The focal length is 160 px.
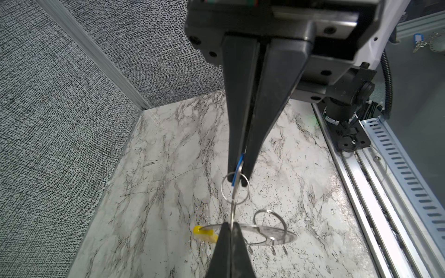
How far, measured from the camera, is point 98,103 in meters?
0.600

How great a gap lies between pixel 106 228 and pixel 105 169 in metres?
0.213

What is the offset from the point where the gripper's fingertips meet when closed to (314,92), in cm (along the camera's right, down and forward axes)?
(6.6, -8.7, 2.4)

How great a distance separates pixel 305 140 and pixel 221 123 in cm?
27.1

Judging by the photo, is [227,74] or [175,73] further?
[175,73]

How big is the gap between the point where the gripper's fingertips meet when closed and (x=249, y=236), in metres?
0.283

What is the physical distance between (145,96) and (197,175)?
543mm

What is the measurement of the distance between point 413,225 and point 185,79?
2.551ft

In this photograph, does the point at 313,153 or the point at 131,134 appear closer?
the point at 313,153

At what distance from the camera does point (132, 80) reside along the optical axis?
0.703 meters

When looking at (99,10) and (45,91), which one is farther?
(99,10)

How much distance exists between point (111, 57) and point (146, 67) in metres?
0.131

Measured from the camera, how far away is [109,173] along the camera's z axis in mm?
592

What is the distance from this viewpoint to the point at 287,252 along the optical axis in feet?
0.994

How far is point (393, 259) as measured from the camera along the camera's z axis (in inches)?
10.12

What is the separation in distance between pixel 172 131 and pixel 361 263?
604 mm

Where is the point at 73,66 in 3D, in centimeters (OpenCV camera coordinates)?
(-54.0, -24.6, 53.6)

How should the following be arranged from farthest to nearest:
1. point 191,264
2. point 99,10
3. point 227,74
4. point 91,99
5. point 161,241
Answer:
point 91,99 > point 99,10 > point 161,241 > point 191,264 > point 227,74

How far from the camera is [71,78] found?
1.735ft

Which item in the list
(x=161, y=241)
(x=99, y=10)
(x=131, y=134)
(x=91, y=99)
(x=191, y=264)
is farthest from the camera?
(x=131, y=134)

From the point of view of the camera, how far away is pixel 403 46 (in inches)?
19.30

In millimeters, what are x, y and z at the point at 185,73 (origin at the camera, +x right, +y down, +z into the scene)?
(-192, -280, 673)

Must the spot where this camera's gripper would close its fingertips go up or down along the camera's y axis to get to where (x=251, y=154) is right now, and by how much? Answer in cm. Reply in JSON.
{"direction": "up", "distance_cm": 4.4}

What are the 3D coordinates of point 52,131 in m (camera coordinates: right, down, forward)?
(-0.529, -0.033, 0.465)

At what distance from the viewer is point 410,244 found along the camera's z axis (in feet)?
0.852

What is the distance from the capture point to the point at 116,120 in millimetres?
659

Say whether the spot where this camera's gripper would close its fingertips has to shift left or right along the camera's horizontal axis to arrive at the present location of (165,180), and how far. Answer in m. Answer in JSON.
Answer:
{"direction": "left", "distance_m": 0.198}
